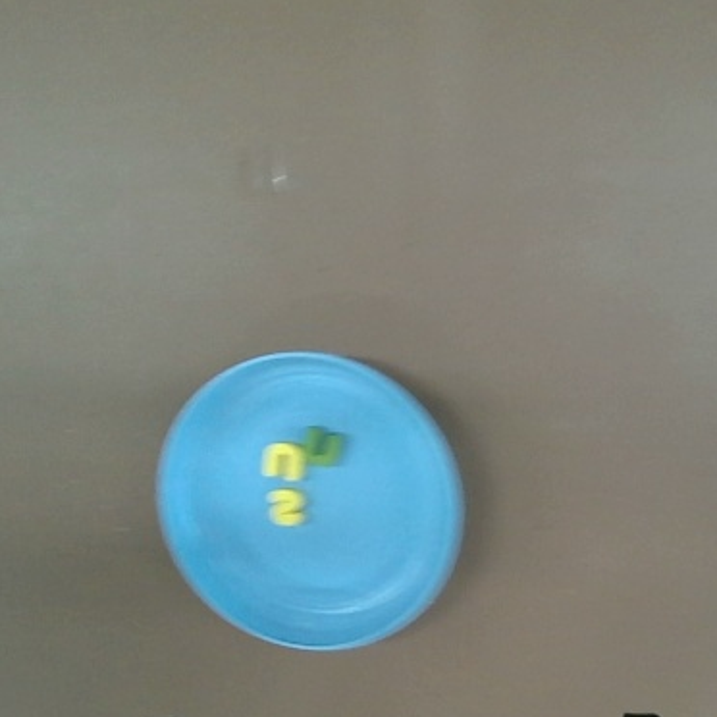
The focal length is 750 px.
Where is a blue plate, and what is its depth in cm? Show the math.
Pixel: (313, 500)
Opposite edges: (159, 501), (461, 501)
Size in pixels = 461 - 159 = 302 px
True size ≈ 20.1 cm
Depth = focal length · true size / size in pixels = 750 · 20.1 / 302 = 49.9 cm
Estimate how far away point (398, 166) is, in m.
0.46
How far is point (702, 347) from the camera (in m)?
0.46
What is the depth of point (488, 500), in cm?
49.2
